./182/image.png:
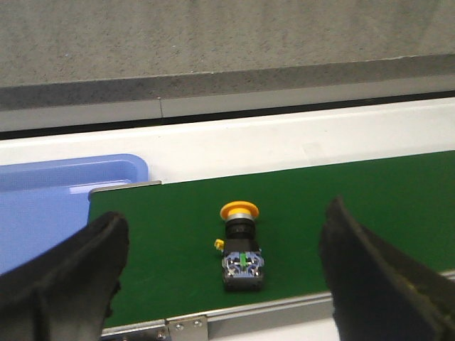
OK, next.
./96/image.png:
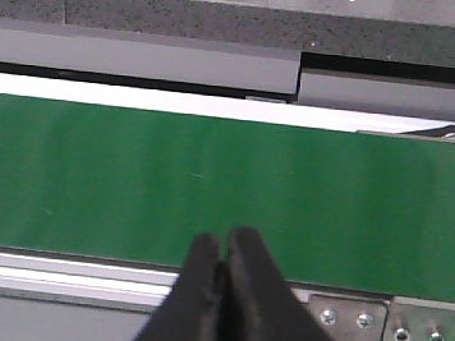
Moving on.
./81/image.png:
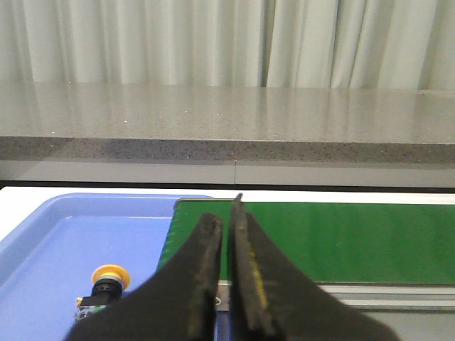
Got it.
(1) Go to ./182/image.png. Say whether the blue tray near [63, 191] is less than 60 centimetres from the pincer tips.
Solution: Yes
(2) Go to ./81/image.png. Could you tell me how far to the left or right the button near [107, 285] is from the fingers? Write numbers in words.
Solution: Twelve centimetres to the left
